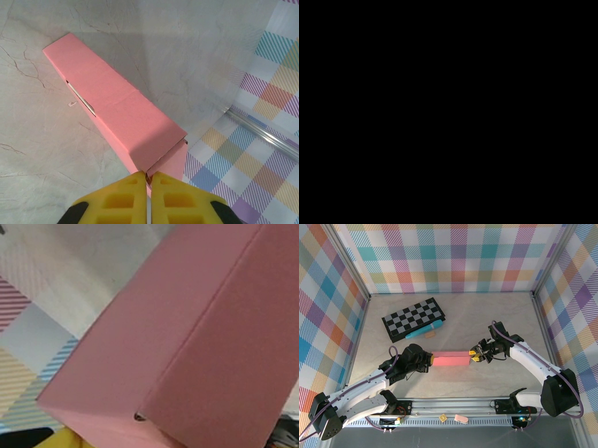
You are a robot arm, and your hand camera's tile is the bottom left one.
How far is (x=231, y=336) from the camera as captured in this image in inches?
3.84

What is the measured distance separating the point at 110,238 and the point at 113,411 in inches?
10.53

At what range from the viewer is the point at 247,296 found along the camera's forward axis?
10.0 centimetres

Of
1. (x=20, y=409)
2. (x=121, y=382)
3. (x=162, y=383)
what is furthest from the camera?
(x=20, y=409)

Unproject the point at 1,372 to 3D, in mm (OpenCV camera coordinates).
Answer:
(-227, 56, 757)

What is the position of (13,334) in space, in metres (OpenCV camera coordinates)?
(-0.214, -0.004, 0.767)

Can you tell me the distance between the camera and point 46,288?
0.604 metres

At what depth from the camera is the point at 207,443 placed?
0.309 feet

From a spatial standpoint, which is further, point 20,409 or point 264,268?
point 20,409

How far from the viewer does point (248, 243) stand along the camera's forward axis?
10.2 centimetres

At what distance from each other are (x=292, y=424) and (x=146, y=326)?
1.124ft

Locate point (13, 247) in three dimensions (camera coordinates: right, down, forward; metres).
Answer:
(-0.155, -0.103, 0.545)

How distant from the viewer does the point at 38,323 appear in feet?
2.560

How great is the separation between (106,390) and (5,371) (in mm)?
663

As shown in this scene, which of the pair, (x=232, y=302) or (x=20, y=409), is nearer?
(x=232, y=302)

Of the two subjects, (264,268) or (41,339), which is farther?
(41,339)

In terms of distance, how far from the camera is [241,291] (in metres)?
0.099

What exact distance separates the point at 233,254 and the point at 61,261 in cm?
39.2

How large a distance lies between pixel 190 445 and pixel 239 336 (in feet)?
0.083

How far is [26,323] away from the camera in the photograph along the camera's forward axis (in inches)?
30.48

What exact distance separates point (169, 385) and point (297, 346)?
3.2 centimetres

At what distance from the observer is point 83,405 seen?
145mm

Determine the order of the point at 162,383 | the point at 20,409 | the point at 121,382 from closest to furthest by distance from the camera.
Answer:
the point at 162,383 → the point at 121,382 → the point at 20,409
